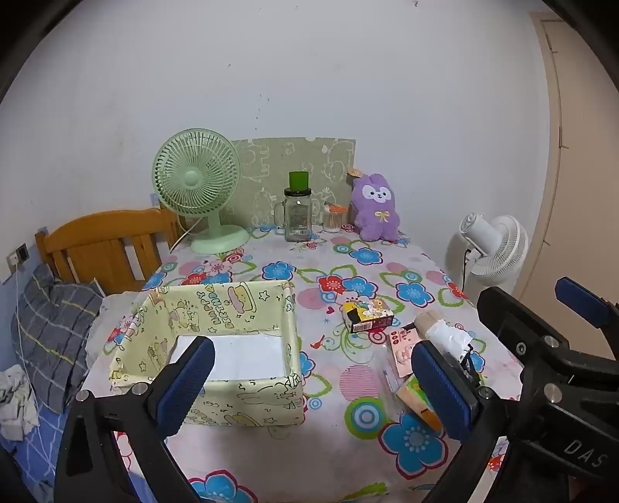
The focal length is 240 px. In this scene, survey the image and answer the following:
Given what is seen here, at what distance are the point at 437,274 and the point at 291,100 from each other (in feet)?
2.05

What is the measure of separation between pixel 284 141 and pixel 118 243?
704mm

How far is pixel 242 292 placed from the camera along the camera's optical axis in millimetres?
301

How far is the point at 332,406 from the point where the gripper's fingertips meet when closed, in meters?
0.17

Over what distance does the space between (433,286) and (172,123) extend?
0.85m

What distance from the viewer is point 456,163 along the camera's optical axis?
701mm

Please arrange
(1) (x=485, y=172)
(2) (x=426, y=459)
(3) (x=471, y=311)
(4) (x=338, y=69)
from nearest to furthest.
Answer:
1. (2) (x=426, y=459)
2. (3) (x=471, y=311)
3. (4) (x=338, y=69)
4. (1) (x=485, y=172)

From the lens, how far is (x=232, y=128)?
0.59 m

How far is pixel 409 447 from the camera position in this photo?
19.2 centimetres

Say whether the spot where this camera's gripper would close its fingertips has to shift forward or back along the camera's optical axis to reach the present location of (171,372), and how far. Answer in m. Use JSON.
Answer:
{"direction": "back", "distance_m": 0.057}

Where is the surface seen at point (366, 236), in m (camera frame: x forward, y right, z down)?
(0.651, 0.154, -0.095)

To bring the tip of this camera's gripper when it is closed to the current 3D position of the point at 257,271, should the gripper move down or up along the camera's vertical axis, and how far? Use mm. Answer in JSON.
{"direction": "up", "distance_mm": 32}

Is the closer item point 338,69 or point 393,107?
point 338,69

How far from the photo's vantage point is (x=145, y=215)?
0.64 meters

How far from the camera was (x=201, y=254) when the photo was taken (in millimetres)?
582

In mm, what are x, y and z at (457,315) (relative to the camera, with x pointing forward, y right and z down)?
(379, 270, 84)

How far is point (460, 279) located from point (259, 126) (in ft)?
3.01

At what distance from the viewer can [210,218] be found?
23.71 inches

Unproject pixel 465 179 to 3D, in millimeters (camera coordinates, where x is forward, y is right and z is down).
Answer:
(735, 593, -353)

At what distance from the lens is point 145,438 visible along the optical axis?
4.1 centimetres

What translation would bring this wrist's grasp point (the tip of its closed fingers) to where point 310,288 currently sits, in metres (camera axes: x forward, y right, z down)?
(0.326, -0.003, 0.000)

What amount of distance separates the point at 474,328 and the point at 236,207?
2.351ft

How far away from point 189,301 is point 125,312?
22.6cm

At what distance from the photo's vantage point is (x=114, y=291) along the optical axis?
0.76 meters

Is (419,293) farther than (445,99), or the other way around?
(445,99)

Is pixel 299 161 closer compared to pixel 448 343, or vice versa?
pixel 448 343

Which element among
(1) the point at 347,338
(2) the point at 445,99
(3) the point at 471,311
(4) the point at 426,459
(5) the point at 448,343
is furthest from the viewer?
(2) the point at 445,99
